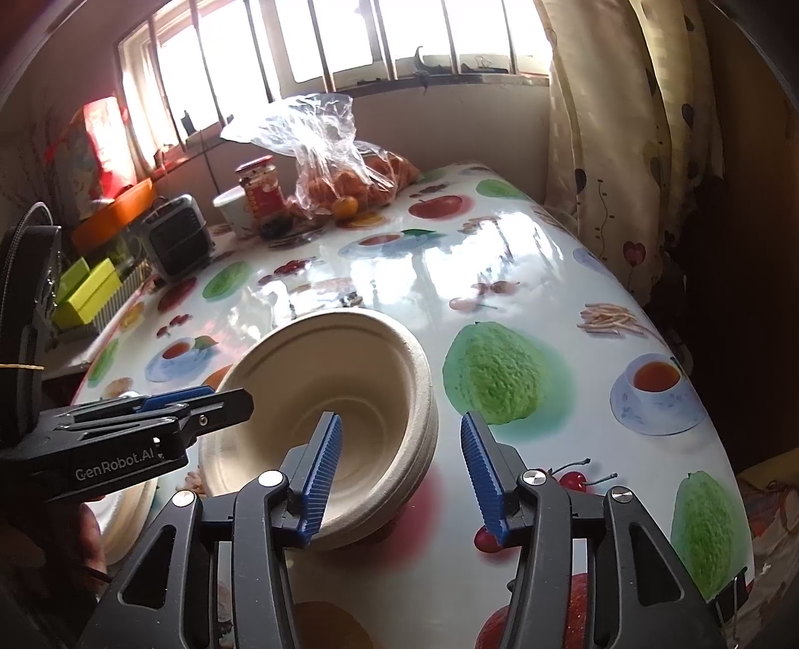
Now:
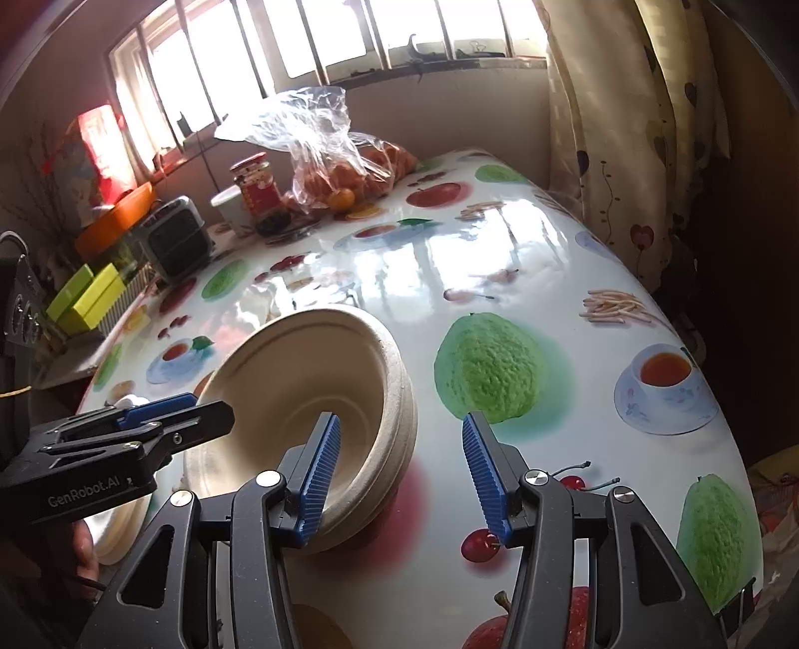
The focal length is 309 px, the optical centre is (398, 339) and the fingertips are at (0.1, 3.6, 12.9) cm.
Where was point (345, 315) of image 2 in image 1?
[368, 318]
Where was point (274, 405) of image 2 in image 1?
[288, 404]
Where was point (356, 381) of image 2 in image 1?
[375, 383]
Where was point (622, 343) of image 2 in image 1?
[617, 352]
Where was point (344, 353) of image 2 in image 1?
[365, 355]
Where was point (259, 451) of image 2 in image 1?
[271, 447]
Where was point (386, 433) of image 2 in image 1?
[417, 430]
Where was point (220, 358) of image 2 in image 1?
[230, 356]
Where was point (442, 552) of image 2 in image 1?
[457, 545]
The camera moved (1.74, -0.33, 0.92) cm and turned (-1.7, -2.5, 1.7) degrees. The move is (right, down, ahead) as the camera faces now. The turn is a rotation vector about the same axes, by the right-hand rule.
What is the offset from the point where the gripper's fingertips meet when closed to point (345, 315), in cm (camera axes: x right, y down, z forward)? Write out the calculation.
In image 1: (368, 318)
Lens distortion: small
Without the rotation = (368, 318) rotated by (1.7, 2.5, -1.7) degrees = (381, 310)
Shift in x = 381 - 345 = 36 px
Pixels from centre = 381 - 398 = -17 px
Depth = (focal length × move right - pixels from centre × move ahead) / shift = (309 × 1.74 - (-17) × 0.92) / 36 = (537.66 - (-15.64)) / 36 = 553.3 / 36 = 15.4 cm
Right of the camera = (x - centre x) × depth / focal length = (345 - 398) × 15.4 / 309 = -2.6 cm
Down from the camera = (y - centre y) × depth / focal length = (315 - 339) × 15.4 / 309 = -1.2 cm
From the fingertips = (right, down, depth) - fingertips = (-2.6, -1.2, 15.4) - (0.1, 3.6, 12.9) = (-2.7, -4.8, 2.5) cm
Would closing now pinch that exact spot? no
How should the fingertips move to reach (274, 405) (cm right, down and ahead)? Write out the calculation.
In image 1: (288, 404)
Lens distortion: too large to triangulate
Depth by eye ≈ 17.8 cm
Right of the camera ≈ -7.7 cm
Down from the camera ≈ 4.1 cm
From the fingertips = (right, down, depth) - fingertips = (-7.7, 4.1, 17.8) - (0.1, 3.6, 12.9) = (-7.8, 0.5, 4.9) cm
Would closing now pinch that exact spot? no
